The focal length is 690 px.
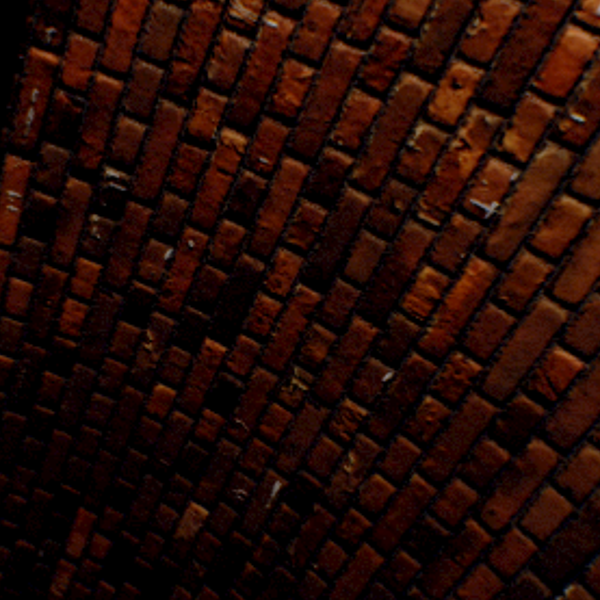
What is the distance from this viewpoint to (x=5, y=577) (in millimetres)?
2790

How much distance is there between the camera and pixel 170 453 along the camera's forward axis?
2370 mm

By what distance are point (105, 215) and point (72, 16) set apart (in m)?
0.55

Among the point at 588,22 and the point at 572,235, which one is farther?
the point at 572,235

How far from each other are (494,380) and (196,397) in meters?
0.94

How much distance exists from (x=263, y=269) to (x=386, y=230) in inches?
14.8

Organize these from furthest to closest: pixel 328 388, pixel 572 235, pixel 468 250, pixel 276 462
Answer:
pixel 276 462
pixel 328 388
pixel 468 250
pixel 572 235

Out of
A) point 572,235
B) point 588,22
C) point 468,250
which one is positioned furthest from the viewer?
point 468,250

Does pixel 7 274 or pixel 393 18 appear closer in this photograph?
pixel 393 18

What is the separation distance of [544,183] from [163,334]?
118 centimetres

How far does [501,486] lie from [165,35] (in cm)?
148

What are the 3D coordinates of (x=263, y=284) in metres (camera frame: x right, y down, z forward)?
(-0.12, -0.04, 2.05)

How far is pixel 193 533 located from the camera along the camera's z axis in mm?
2469

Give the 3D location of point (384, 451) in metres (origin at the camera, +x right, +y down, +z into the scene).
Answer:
(0.23, 0.45, 2.07)

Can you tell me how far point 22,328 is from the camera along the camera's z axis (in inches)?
87.2

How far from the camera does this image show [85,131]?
191 centimetres

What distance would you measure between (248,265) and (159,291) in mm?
308

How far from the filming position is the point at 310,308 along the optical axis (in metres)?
2.03

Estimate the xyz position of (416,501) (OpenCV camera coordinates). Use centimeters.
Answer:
(33, 59, 205)

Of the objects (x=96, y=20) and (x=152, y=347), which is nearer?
(x=96, y=20)

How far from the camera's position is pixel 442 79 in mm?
1724

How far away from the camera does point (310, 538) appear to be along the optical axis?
2266 millimetres

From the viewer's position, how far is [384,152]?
1823mm
